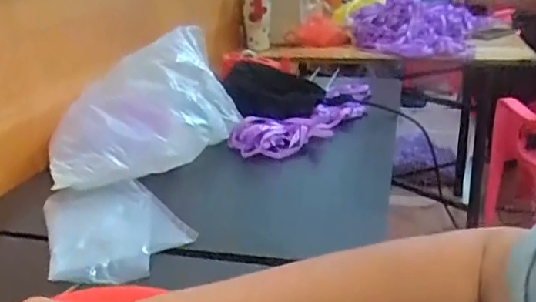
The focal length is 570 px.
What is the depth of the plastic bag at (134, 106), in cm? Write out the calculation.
Edges: (51, 188), (224, 89)
True span ≈ 28.1 cm
Span in pixels = √((224 - 51)² + (188 - 89)²) = 199 px
Distance = focal length · true span / span in pixels = 570 · 28.1 / 199 = 80.5 cm
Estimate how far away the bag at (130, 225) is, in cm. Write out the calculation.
Edges: (47, 233), (198, 233)
True span ≈ 16.8 cm
Span in pixels = 198 - 47 = 151 px
Distance = focal length · true span / span in pixels = 570 · 16.8 / 151 = 63.4 cm
